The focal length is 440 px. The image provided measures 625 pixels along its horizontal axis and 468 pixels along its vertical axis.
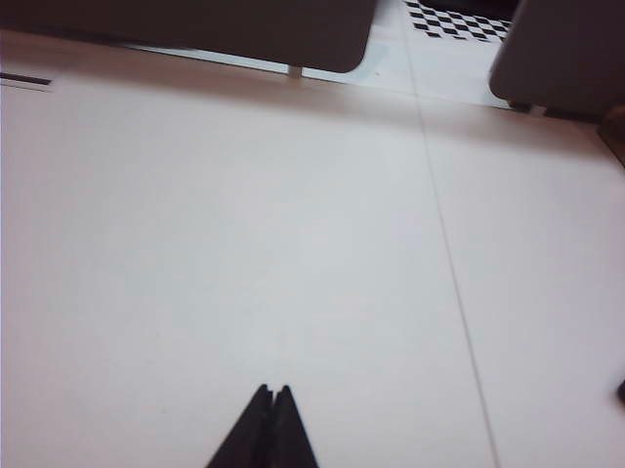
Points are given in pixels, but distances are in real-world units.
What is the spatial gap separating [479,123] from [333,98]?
8.96 inches

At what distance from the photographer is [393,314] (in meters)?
0.41

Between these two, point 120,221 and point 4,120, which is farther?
point 4,120

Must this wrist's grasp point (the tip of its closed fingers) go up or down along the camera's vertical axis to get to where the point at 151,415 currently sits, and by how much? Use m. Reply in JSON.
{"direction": "down", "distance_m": 0.092}

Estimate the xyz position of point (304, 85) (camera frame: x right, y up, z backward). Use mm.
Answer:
(-22, 230, -693)

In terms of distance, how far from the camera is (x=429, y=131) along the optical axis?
0.65 m

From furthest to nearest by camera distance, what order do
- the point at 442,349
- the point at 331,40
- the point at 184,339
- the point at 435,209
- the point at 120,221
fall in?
the point at 331,40 > the point at 435,209 > the point at 120,221 > the point at 442,349 > the point at 184,339

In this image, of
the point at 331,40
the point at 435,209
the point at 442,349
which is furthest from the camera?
the point at 331,40

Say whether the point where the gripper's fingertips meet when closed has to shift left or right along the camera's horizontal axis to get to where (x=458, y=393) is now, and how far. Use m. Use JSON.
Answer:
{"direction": "right", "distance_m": 0.123}

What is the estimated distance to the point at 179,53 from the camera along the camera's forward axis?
27.84 inches

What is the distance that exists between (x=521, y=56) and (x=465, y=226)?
0.32 m

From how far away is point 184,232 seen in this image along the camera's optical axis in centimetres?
44.2

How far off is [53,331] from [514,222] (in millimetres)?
483

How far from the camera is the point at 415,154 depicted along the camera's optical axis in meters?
0.60

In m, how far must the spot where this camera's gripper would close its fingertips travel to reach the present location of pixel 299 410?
0.25

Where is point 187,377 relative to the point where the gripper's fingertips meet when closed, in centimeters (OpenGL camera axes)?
(-9.0, -7.3, -24.2)

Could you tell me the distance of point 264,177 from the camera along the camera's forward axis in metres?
0.52

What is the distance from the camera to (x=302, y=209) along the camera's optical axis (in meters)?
0.49

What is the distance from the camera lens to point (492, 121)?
0.70 metres

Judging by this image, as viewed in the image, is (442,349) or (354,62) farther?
(354,62)

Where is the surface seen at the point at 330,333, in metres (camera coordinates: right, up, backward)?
(0.011, -0.088, -0.384)

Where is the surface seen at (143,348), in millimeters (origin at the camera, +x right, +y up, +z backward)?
(-137, -91, -349)

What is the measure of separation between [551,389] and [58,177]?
0.52m

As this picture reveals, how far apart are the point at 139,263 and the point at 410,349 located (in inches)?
10.04

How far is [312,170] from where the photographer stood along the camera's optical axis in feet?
1.79

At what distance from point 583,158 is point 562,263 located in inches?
9.98
